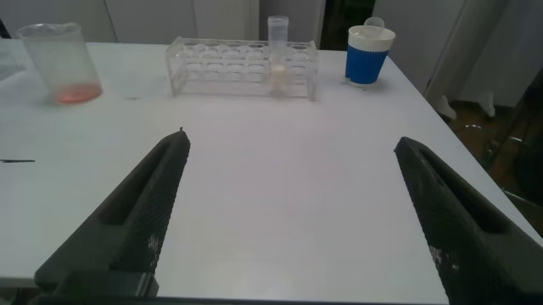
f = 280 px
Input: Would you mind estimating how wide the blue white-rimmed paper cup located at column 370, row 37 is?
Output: 6.6 centimetres
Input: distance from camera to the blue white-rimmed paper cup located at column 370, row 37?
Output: 46.1 centimetres
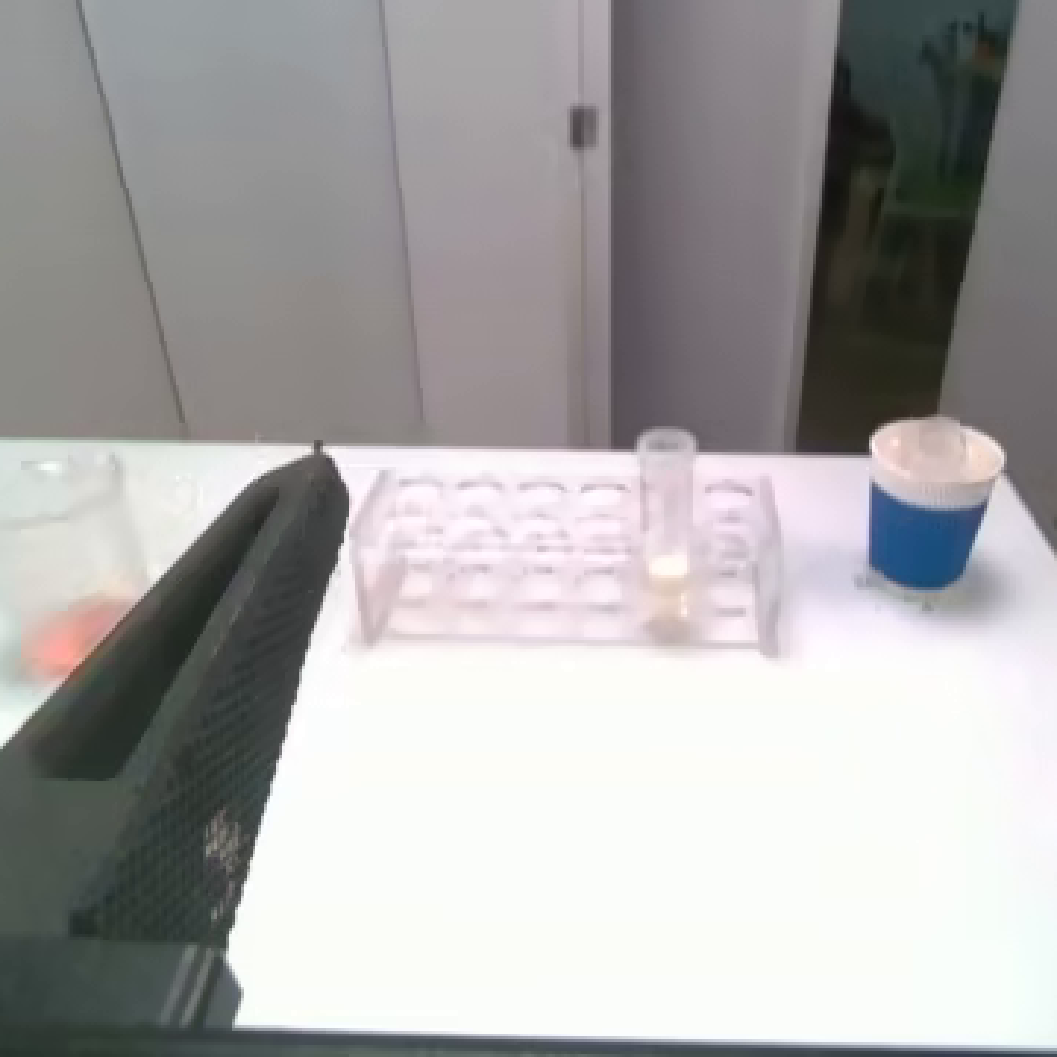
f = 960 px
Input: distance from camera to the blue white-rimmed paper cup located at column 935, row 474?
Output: 54.2 centimetres
